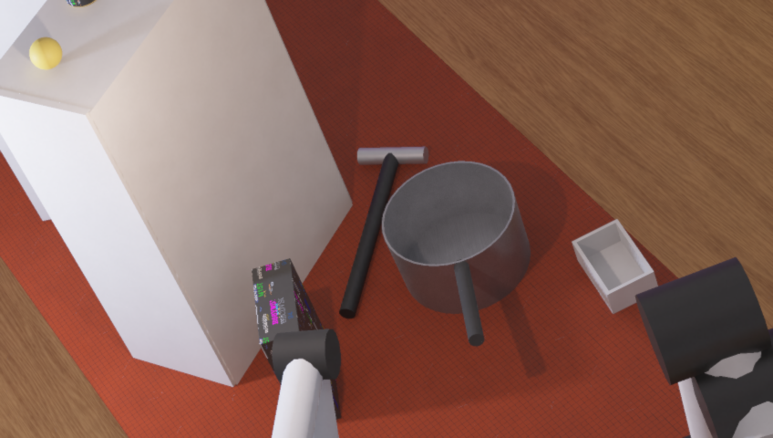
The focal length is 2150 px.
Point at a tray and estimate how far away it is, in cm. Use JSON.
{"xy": [614, 265], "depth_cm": 312.5}
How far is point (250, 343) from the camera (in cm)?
318.5
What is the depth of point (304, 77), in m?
3.579
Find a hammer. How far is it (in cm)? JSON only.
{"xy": [376, 214], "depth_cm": 329.3}
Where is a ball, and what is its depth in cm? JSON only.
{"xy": [46, 53], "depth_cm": 280.4}
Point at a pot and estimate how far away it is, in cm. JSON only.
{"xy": [455, 231], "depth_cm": 325.3}
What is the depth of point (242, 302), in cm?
314.7
